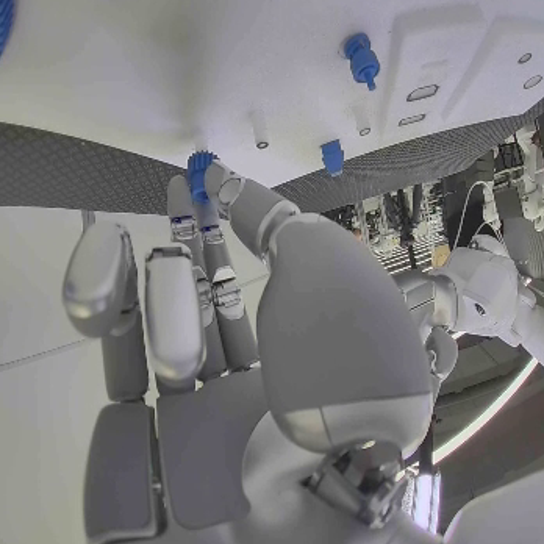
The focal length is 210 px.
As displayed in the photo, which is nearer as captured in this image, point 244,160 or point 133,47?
point 133,47

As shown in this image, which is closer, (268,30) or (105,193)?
(268,30)

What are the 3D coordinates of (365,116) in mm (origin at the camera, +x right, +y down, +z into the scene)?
(74, -96, 138)

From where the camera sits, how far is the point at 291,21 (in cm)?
6.3

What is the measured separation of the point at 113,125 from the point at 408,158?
0.380m

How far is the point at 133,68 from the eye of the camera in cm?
6.2

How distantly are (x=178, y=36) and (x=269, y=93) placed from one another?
61 mm

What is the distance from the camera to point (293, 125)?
148mm

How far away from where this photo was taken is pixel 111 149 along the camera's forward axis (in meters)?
0.111

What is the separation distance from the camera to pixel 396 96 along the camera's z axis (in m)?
0.113

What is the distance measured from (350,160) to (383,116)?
10.9 centimetres

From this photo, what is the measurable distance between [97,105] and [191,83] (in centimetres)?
5.1

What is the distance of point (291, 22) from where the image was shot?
2.52 inches

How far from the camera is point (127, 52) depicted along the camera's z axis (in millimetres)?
54

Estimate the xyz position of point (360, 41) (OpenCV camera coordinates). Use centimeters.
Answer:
(4.5, -8.9, 7.3)

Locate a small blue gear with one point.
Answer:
(200, 161)

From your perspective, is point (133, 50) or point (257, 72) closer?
point (133, 50)

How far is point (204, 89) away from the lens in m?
0.090
